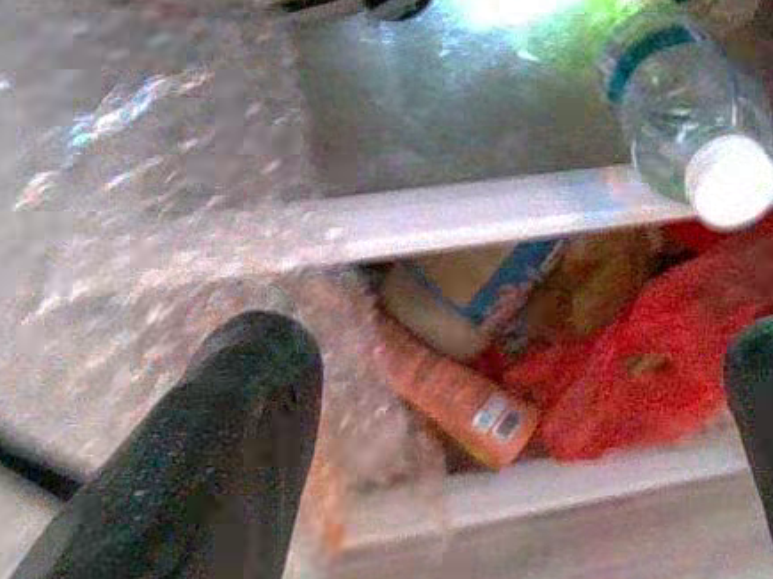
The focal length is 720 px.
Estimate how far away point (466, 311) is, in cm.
43.1
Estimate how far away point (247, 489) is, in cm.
7.4
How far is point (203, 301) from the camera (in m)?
0.16
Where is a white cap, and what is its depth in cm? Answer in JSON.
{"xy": [729, 174], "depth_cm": 24.2}
